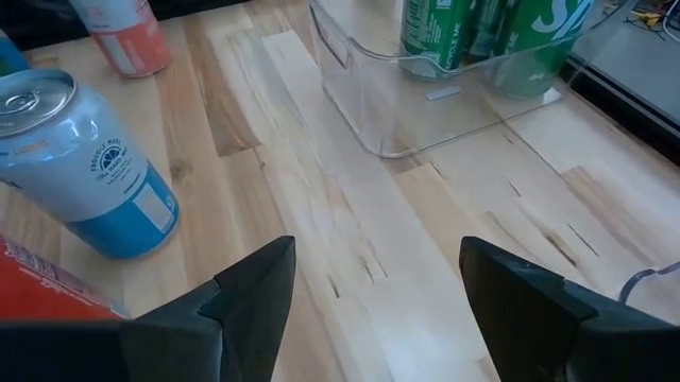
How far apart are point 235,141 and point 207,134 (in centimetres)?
3.1

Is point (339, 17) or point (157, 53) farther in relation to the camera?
point (339, 17)

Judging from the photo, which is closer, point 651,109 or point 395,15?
point 651,109

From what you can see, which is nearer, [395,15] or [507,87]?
[507,87]

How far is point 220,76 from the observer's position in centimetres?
38.8

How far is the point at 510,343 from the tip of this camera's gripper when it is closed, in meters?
0.044

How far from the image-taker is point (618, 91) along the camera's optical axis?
1.073 feet

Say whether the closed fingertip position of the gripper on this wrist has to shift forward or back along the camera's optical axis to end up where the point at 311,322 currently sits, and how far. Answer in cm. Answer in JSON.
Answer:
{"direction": "forward", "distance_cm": 11.7}

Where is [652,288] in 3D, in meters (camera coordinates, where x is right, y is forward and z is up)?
(0.209, 0.232, -0.063)

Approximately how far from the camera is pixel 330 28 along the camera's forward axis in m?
0.261

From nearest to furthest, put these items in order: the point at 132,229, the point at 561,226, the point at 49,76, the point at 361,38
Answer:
the point at 49,76 < the point at 132,229 < the point at 561,226 < the point at 361,38

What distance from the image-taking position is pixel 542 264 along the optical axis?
0.245 metres

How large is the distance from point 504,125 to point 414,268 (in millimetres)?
178

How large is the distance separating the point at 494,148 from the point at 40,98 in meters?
0.323

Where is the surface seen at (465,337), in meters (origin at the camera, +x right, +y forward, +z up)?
(0.076, 0.217, -0.090)

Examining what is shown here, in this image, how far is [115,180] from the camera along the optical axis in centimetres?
20.2

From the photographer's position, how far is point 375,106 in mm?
274

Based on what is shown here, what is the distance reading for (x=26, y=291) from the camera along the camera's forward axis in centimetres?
14.6

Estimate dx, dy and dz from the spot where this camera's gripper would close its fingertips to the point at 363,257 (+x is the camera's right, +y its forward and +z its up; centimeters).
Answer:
(0.4, 14.3, -2.7)

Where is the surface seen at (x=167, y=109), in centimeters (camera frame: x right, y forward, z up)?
(-18.4, 35.7, 8.8)

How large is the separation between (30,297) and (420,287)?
20.9cm

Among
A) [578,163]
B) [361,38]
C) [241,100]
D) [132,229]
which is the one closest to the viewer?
[132,229]

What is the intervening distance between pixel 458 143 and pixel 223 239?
21.9 centimetres

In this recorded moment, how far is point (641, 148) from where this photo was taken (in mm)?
307

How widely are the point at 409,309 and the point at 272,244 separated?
15.8cm

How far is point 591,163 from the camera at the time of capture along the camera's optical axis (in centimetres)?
29.8

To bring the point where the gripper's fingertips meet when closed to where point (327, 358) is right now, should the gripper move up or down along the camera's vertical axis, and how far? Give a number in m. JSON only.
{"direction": "down", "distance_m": 0.082}
